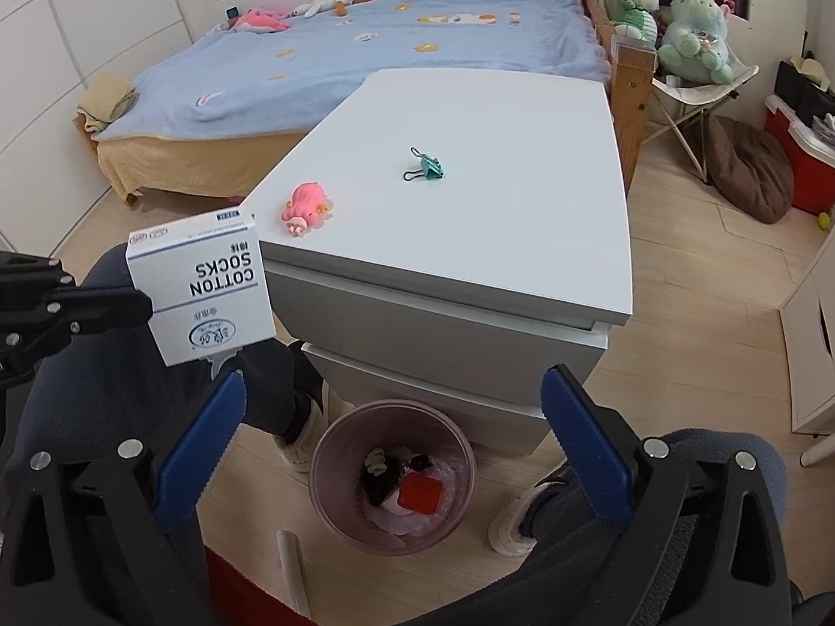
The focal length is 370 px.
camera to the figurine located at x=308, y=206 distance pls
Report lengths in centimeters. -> It's 29.5 centimeters away.
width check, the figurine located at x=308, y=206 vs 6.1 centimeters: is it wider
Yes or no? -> No.
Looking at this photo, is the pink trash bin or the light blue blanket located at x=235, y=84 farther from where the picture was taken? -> The more distant is the light blue blanket.
